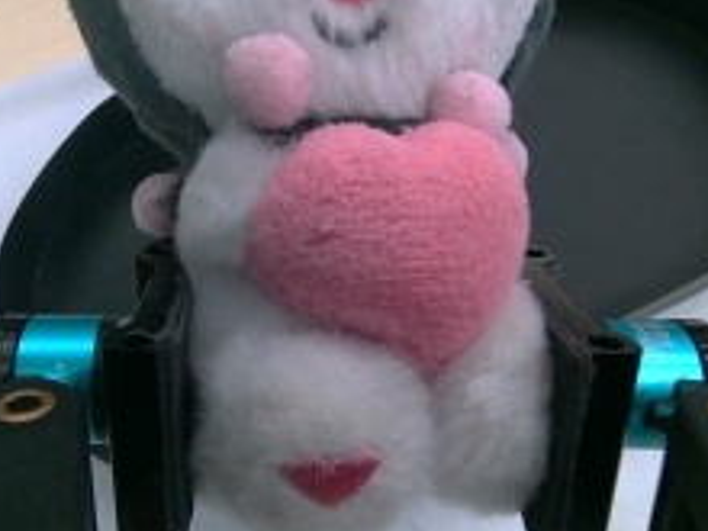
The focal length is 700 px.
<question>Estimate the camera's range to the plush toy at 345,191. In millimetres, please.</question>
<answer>59 millimetres</answer>
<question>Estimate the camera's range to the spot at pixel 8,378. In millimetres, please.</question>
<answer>77 millimetres</answer>
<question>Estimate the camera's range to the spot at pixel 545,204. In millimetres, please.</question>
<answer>269 millimetres</answer>
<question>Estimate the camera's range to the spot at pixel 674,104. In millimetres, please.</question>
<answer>291 millimetres</answer>
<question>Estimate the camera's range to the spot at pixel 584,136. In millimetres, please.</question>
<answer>283 millimetres</answer>
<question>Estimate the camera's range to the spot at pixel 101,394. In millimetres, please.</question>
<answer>78 millimetres</answer>
